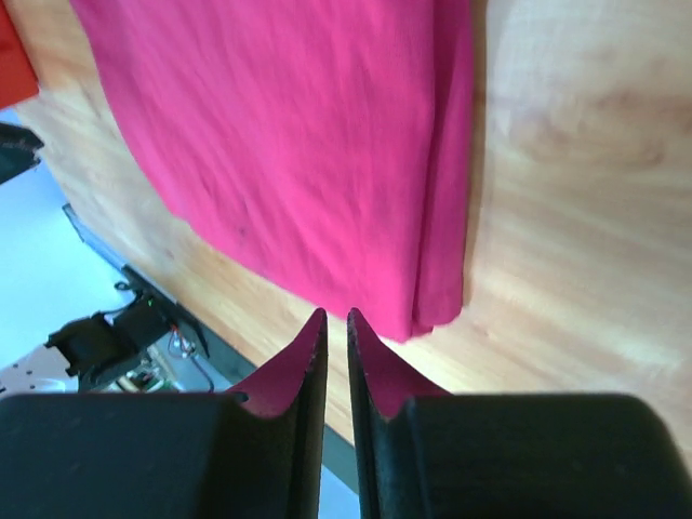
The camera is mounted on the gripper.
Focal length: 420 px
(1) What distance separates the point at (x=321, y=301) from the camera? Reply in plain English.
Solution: Seen from the camera, the point at (x=321, y=301) lies at a depth of 21.5 cm.
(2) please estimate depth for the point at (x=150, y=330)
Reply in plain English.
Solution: The point at (x=150, y=330) appears at a camera distance of 58.8 cm.
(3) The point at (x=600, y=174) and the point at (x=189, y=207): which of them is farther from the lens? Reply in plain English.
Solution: Comparing the point at (x=189, y=207) and the point at (x=600, y=174), the more distant object is the point at (x=189, y=207).
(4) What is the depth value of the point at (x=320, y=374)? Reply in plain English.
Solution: The depth at the point at (x=320, y=374) is 10.2 cm.
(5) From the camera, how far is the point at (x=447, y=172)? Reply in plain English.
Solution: The point at (x=447, y=172) lies at roughly 14.0 cm from the camera.
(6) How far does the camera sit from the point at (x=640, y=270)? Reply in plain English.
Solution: The distance from the camera to the point at (x=640, y=270) comes out to 12.8 cm.
